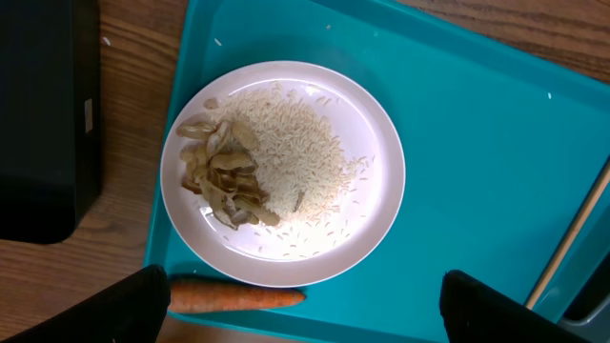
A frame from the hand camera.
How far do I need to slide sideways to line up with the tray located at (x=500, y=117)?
6.3 in right or so.
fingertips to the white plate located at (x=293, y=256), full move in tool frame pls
It's 0.4 in left, 4.7 in down and 5.8 in forward in the gripper's frame.
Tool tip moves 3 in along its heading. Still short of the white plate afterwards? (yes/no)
Yes.
